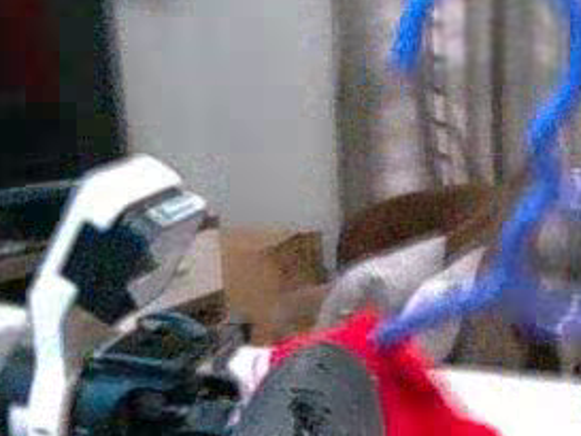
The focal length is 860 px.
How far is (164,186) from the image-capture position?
315 millimetres

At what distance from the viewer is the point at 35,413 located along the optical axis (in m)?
0.324

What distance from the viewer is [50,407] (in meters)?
0.321

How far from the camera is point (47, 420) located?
321 millimetres

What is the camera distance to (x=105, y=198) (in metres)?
0.304

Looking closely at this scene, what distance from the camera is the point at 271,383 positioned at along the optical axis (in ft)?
0.281

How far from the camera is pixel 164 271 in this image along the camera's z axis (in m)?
0.318

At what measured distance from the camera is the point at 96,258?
1.018 feet
